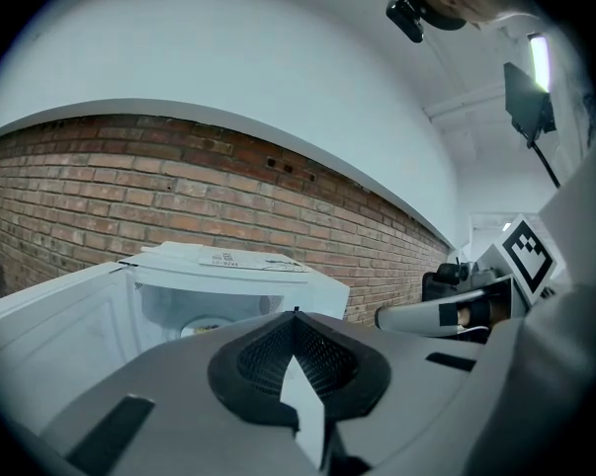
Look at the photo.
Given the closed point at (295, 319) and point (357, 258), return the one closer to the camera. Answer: the closed point at (295, 319)
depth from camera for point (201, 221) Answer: 45.3 centimeters
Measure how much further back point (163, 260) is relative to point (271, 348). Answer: 13.3 centimeters
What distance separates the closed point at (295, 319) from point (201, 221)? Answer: 49.6 centimeters
